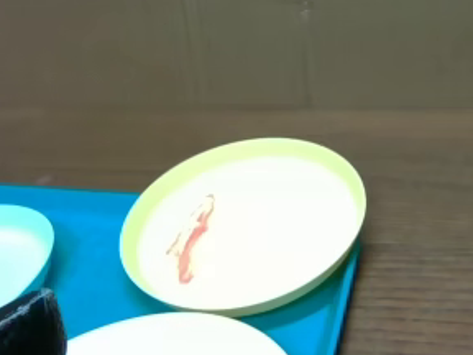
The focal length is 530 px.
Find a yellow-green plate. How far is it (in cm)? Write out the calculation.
Pixel: (247, 222)
Endpoints: (126, 268), (364, 188)
Span in pixels = √((364 − 126)² + (268 − 188)²) = 251 px
Real span ≈ 18.0 cm
Depth = focal length × real span ÷ span in pixels = 530 × 18.0 ÷ 251 = 38.0 cm
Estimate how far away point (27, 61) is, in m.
0.735
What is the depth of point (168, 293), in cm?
36.1
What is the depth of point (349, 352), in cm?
31.4
